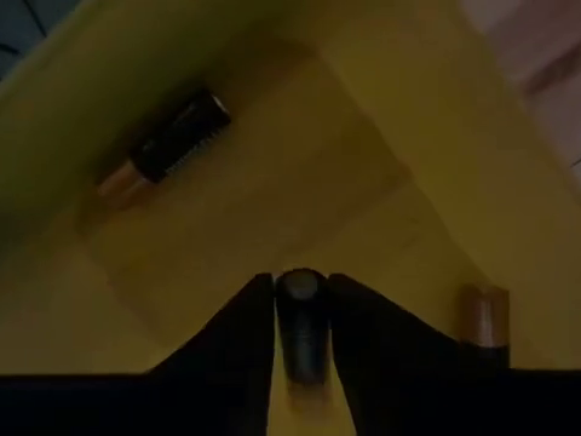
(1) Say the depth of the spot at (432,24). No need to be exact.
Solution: About 0.13 m.
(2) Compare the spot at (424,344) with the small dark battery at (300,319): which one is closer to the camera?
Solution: The spot at (424,344).
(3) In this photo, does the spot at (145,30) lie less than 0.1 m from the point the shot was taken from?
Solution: Yes.
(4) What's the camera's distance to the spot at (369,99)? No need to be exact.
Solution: About 0.13 m.
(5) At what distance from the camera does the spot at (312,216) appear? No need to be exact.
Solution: About 0.14 m.
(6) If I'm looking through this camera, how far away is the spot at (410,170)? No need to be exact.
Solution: About 0.13 m.
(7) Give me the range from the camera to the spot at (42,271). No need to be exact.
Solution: About 0.14 m.
